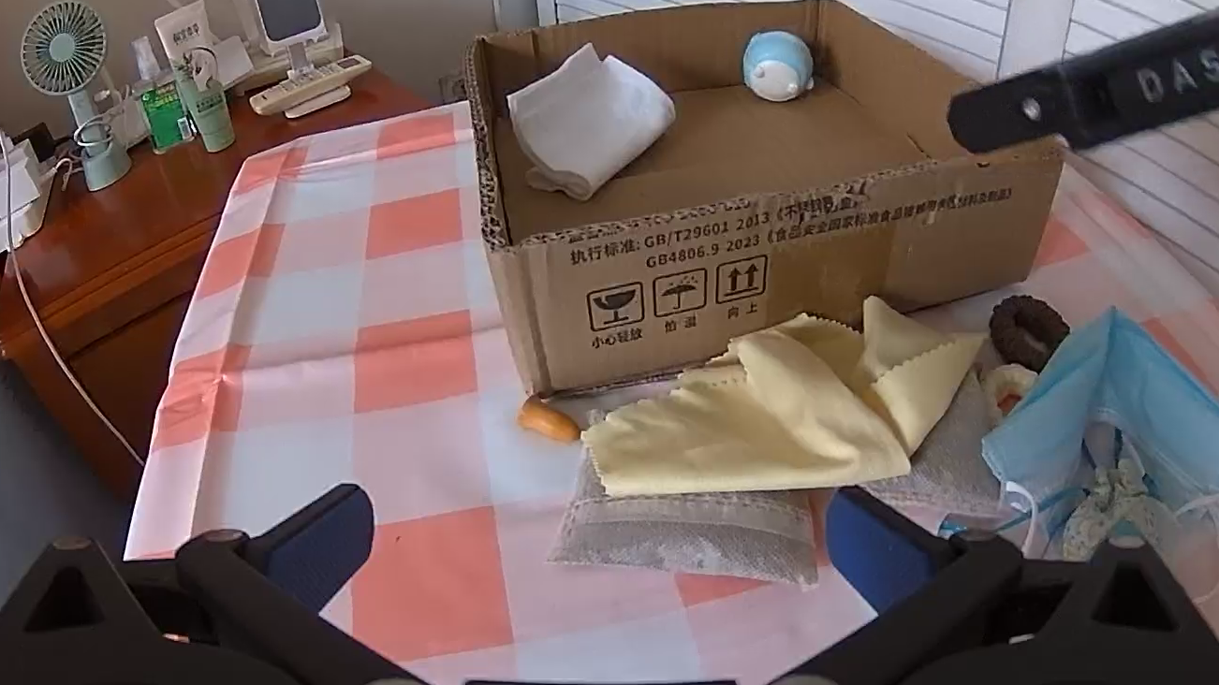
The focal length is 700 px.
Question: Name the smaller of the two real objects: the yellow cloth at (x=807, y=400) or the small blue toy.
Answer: The small blue toy.

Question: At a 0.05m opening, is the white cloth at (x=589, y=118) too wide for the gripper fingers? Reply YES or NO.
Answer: YES.

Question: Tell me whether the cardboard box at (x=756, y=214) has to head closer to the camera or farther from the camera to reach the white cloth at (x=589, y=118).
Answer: Farther.

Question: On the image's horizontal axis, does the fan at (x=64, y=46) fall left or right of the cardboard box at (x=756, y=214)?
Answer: Left.

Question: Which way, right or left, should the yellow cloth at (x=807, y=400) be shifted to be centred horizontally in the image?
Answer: Left.

